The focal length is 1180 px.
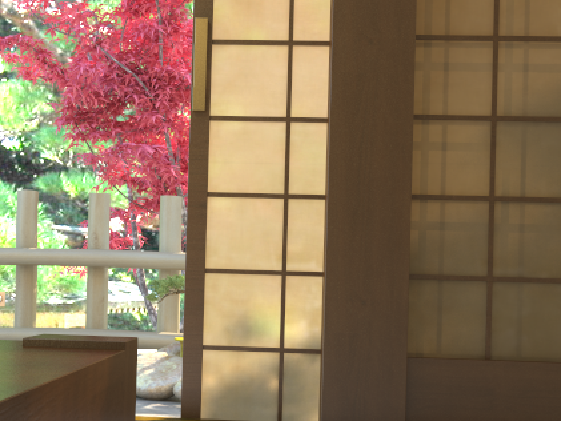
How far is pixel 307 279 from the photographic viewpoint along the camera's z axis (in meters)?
3.84

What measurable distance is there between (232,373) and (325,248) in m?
0.53

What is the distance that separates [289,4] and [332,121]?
0.47 m

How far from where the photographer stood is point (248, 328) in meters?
3.83

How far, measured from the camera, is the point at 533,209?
3750mm

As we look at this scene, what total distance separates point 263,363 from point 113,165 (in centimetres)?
353

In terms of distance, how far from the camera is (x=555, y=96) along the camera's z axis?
3.77 meters

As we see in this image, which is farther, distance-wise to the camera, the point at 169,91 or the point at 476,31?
the point at 169,91

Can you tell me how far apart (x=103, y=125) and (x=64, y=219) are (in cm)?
315

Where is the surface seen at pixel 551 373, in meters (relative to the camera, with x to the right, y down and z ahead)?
(0.82, 0.50, 3.67)

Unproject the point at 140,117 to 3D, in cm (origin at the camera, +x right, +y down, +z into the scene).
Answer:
(-85, -56, 712)

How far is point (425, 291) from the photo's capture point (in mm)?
3733

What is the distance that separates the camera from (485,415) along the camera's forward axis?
3.66m

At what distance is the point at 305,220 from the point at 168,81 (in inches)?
130

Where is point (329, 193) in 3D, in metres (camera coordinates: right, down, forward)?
(0.15, -0.05, 3.66)

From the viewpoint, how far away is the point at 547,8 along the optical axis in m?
3.79

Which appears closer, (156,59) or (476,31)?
(476,31)

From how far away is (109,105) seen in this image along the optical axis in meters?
6.94

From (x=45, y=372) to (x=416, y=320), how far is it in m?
2.76

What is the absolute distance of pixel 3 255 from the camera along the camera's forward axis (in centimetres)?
631

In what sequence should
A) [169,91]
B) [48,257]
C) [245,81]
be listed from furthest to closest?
[169,91] → [48,257] → [245,81]

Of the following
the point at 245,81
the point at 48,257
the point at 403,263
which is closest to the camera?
the point at 403,263

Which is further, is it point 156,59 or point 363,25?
point 156,59
